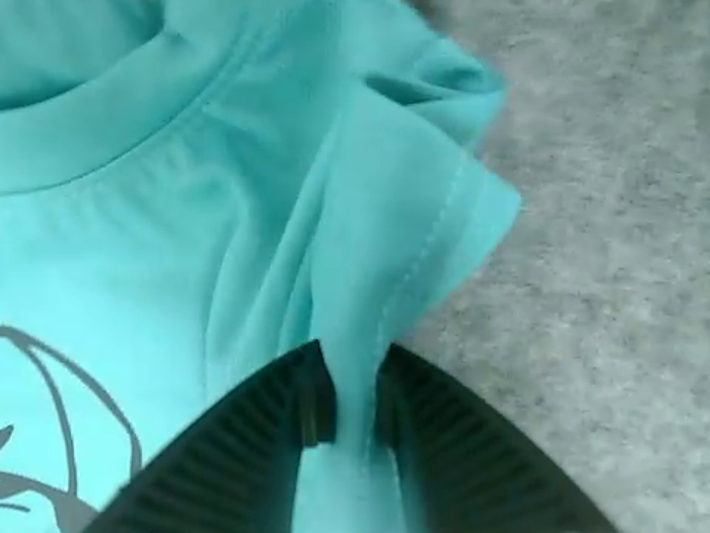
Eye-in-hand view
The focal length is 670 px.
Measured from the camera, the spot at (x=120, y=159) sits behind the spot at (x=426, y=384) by 3.9 centimeters.
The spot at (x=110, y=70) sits 15.1 centimeters from the camera.
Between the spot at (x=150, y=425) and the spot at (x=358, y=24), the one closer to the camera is the spot at (x=358, y=24).
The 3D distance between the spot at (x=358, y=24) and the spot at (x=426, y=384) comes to 7.8 centimeters.
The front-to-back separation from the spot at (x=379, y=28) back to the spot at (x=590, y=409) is 4.8 centimeters.
